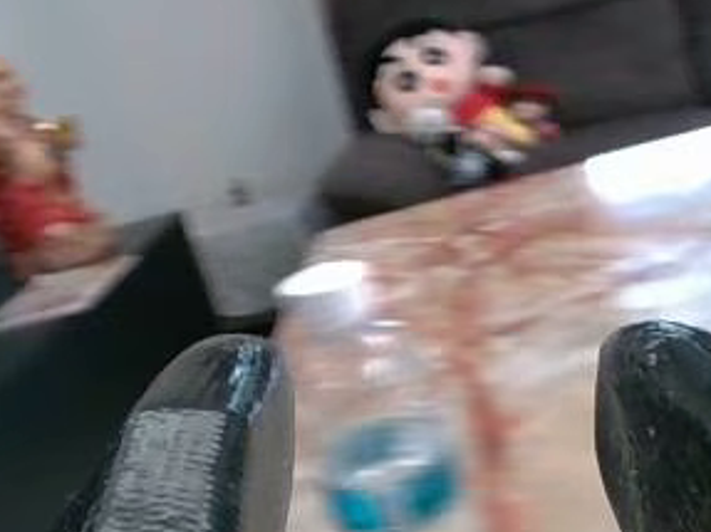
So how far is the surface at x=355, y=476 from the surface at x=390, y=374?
38 mm
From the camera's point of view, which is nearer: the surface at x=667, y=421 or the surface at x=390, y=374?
the surface at x=667, y=421
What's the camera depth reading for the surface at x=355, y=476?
358 mm
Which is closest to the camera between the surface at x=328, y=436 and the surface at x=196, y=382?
the surface at x=196, y=382
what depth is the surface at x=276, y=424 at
89 mm
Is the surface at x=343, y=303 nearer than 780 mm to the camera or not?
yes
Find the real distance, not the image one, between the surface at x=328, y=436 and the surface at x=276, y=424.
276 mm
